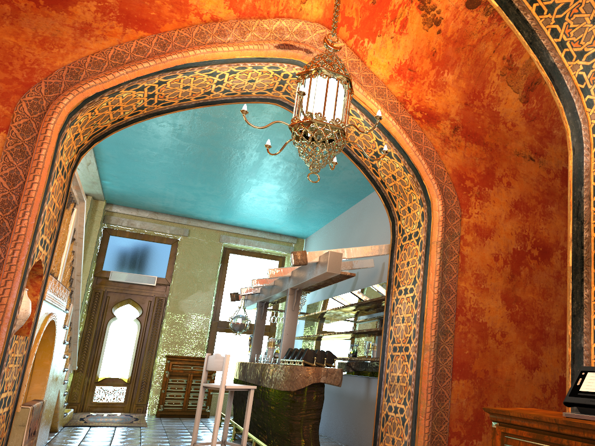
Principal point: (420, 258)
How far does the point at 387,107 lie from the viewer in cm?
555

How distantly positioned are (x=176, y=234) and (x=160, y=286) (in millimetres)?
1246

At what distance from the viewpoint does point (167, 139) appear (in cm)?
748

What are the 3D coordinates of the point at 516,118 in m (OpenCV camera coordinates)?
(1.26, -1.81, 6.42)

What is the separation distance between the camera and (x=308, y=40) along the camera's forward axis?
5093mm

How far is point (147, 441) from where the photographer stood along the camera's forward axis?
7.37m

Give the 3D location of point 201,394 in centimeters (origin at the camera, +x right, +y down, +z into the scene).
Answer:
(-268, 171, 624)

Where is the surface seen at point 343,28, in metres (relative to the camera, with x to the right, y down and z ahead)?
(-0.82, -2.43, 5.22)

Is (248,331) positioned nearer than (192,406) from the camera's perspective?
No

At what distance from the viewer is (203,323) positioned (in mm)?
11464

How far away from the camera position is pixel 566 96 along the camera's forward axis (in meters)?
3.81

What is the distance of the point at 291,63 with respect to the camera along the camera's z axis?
5266 millimetres

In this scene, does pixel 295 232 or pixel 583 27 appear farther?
pixel 295 232

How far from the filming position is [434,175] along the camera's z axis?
5.73 meters

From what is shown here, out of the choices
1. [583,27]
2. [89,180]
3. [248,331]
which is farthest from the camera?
[248,331]

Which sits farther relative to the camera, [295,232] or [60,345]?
[295,232]

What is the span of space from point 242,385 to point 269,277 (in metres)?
1.57

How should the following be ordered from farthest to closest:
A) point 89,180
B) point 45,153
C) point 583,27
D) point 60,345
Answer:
point 89,180
point 60,345
point 45,153
point 583,27

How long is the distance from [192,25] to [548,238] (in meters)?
4.67

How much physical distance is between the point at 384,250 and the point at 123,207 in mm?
7534

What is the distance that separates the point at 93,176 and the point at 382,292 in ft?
19.5

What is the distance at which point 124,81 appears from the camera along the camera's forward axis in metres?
4.32

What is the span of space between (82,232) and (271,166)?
2.91 m
